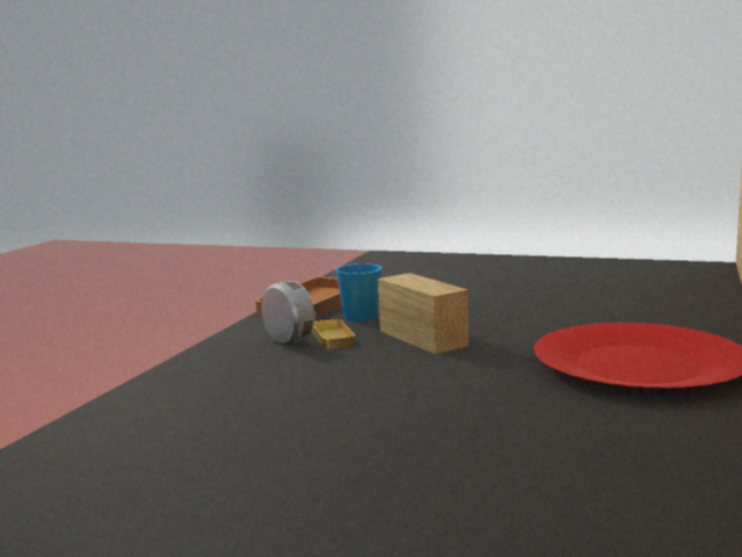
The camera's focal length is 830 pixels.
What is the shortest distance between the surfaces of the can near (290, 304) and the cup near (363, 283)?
96 millimeters
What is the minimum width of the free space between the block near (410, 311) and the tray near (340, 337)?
49 millimeters
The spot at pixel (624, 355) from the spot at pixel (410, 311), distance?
279 millimeters
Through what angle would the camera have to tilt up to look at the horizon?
13°
